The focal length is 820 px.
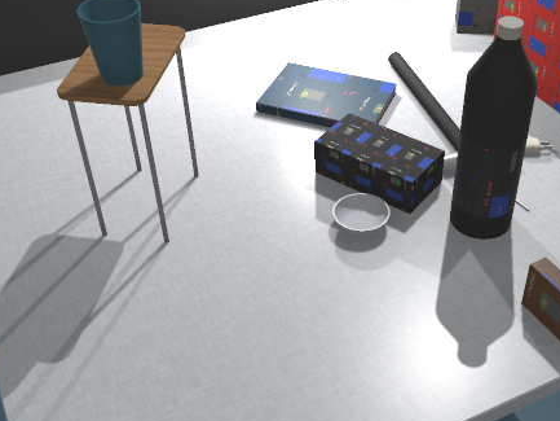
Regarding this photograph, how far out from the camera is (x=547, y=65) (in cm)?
134.5

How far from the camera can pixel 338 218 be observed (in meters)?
1.164

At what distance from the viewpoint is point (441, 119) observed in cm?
131.8

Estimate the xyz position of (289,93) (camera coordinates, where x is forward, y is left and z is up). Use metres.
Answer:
(1.402, -0.016, 0.198)

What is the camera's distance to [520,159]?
3.481 feet

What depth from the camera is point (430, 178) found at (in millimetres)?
1188

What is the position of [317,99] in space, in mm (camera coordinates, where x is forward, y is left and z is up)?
(1387, -64, 188)

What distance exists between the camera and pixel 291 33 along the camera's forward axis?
1.597 metres

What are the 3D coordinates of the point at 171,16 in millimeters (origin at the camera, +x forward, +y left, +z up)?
(1581, 204, 367)

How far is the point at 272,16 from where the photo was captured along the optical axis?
5.418 ft

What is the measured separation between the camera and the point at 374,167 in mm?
1174

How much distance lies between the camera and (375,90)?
1.401 meters
